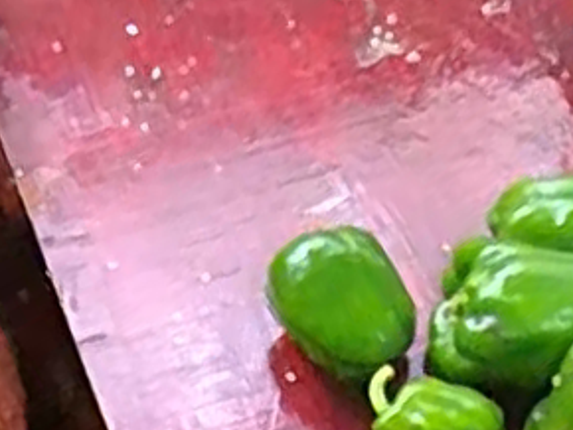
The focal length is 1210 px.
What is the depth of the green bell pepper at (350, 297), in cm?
58.6
